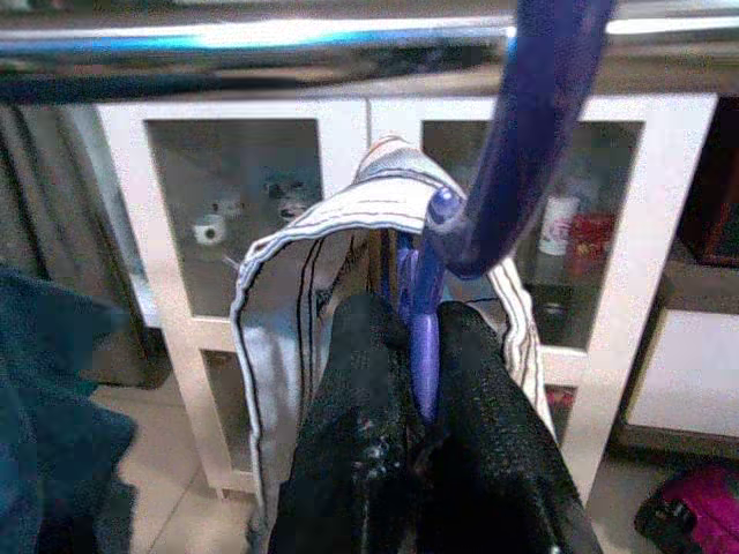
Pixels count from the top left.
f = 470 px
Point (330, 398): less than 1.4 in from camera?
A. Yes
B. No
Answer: B
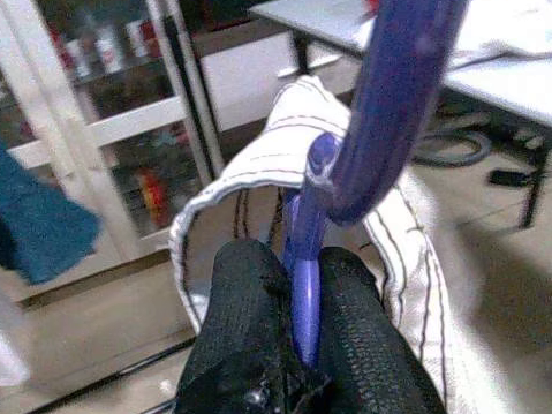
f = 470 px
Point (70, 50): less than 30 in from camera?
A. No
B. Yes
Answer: A
